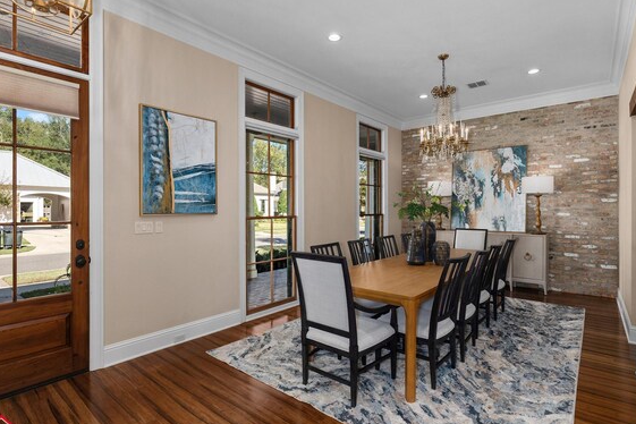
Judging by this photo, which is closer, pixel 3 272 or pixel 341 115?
pixel 3 272

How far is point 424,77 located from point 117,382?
4924 mm

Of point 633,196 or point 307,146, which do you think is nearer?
point 633,196

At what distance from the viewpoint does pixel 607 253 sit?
5148 millimetres

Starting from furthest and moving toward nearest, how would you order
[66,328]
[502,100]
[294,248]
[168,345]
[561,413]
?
[502,100] → [294,248] → [168,345] → [66,328] → [561,413]

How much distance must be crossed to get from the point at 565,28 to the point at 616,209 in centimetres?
301

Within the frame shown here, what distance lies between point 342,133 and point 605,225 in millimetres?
4121

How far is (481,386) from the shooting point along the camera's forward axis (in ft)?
8.51

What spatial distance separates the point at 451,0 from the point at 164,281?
12.0 feet

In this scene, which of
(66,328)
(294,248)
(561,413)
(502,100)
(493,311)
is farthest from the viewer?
(502,100)

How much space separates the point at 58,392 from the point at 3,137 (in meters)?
1.86

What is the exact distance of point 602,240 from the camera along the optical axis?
5170 millimetres

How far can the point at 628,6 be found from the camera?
3086mm

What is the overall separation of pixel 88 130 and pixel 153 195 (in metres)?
0.73

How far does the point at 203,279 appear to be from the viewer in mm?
3671

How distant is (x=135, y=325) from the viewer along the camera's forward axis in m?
3.14

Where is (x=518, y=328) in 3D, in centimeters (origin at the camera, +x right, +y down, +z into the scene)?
(216, 125, 378)

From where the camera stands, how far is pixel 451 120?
411 cm

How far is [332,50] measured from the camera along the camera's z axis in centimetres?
408

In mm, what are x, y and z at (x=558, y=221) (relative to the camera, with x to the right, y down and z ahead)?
(3764, 149, 5487)

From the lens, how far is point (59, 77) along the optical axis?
8.93 feet

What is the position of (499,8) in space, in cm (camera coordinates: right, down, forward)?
(166, -186, 319)

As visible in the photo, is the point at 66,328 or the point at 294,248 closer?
the point at 66,328
